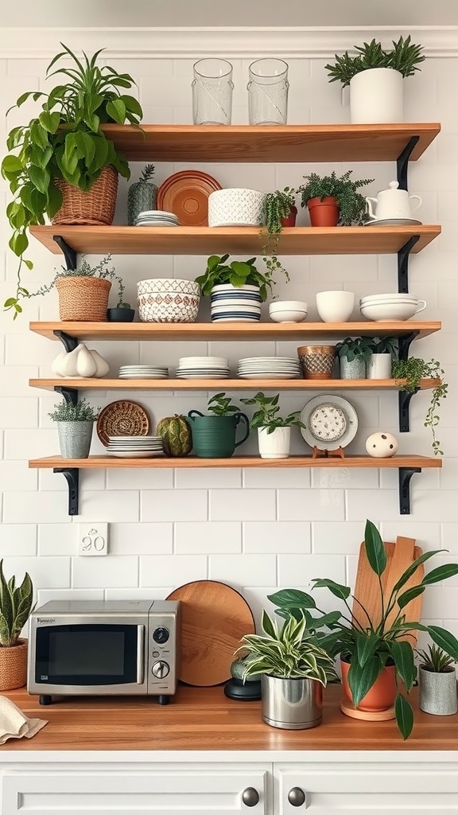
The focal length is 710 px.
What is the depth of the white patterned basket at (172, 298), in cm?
202.9
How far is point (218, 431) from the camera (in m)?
2.033
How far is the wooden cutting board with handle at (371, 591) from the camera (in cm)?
213.5
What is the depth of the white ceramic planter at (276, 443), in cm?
202.9
